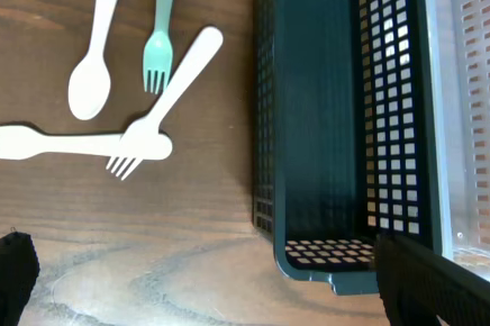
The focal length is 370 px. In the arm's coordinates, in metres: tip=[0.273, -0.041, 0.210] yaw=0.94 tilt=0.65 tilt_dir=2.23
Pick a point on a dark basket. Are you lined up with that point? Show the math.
Dark basket: at (347, 187)
Going straight down, the gripper lands at: (144, 205)
Gap right in the image: about 0.189 m
Gap up in the image: about 0.017 m
Image right, in the arm's axes = (cos(yaw), sin(yaw)) = (cos(0.94), sin(0.94)) = (0.590, 0.808)
Image up, in the arm's axes = (-sin(yaw), cos(yaw)) = (-0.808, 0.590)
Move = gap right * image right + gap up * image up = 0.189 * (0.590, 0.808) + 0.017 * (-0.808, 0.590) = (0.098, 0.163) m
Goal = tip + move = (0.273, -0.041) + (0.098, 0.163) = (0.371, 0.122) m
Length of the move = sqrt(0.098^2 + 0.163^2) = 0.190 m
Lined up (within 0.02 m)? 0.190 >= 0.02, so no
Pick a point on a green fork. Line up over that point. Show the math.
Green fork: at (157, 50)
Going straight down, the gripper lands at: (144, 205)
Gap right in the image: about 0.007 m
Gap up in the image: about 0.135 m
Image right, in the arm's axes = (cos(yaw), sin(yaw)) = (cos(0.94), sin(0.94)) = (0.590, 0.808)
Image up, in the arm's axes = (-sin(yaw), cos(yaw)) = (-0.808, 0.590)
Move = gap right * image right + gap up * image up = 0.007 * (0.590, 0.808) + 0.135 * (-0.808, 0.590) = (-0.105, 0.085) m
Goal = tip + move = (0.273, -0.041) + (-0.105, 0.085) = (0.168, 0.044) m
Length of the move = sqrt((-0.105)^2 + 0.085^2) = 0.135 m
Lined up before the move (within 0.02 m)? 0.135 >= 0.02, so no
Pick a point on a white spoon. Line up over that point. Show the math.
White spoon: at (90, 82)
Going straight down, the gripper lands at: (144, 205)
Gap right in the image: about -0.049 m
Gap up in the image: about 0.101 m
Image right, in the arm's axes = (cos(yaw), sin(yaw)) = (cos(0.94), sin(0.94)) = (0.590, 0.808)
Image up, in the arm's axes = (-sin(yaw), cos(yaw)) = (-0.808, 0.590)
Move = gap right * image right + gap up * image up = -0.049 * (0.590, 0.808) + 0.101 * (-0.808, 0.590) = (-0.111, 0.020) m
Goal = tip + move = (0.273, -0.041) + (-0.111, 0.020) = (0.162, -0.021) m
Length of the move = sqrt((-0.111)^2 + 0.020^2) = 0.113 m
Lined up before the move (within 0.02 m)? 0.113 >= 0.02, so no
